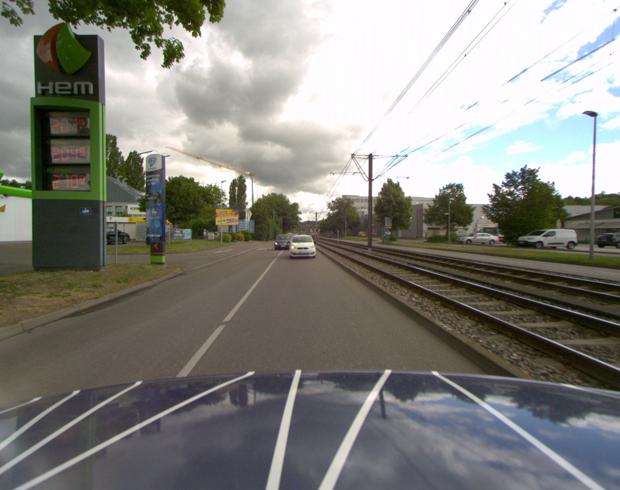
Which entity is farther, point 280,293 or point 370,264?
point 370,264

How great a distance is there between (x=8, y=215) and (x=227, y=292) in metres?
23.2

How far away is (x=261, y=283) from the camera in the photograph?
903 centimetres

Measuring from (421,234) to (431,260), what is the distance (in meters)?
59.3

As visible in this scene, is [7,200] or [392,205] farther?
[392,205]

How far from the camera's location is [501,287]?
769cm

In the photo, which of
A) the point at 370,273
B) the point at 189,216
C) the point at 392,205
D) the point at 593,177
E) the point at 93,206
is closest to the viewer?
the point at 93,206

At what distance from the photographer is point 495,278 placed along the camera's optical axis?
29.2 ft

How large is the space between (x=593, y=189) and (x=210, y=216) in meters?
57.8

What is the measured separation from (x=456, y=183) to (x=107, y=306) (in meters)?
45.3

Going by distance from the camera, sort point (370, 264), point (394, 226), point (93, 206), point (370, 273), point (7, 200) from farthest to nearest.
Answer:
point (394, 226) > point (7, 200) > point (370, 264) > point (370, 273) > point (93, 206)

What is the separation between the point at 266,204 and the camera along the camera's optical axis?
68.3 metres

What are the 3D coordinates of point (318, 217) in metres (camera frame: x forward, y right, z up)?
(72.52, 1.94, 7.51)

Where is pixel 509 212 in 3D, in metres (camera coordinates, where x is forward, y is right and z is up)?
(26.94, 19.52, 3.23)

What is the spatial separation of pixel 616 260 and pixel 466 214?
2469cm

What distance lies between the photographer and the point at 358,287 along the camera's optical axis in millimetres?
8025

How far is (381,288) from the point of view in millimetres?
7465

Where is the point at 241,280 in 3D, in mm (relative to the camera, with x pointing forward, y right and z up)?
(9694, -2560, -1313)

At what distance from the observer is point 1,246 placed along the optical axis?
17.7 metres

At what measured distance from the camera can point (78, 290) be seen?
6584 millimetres

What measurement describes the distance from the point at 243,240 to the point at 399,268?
37.3 m

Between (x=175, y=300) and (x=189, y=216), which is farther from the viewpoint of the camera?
(x=189, y=216)

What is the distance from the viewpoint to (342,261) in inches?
590
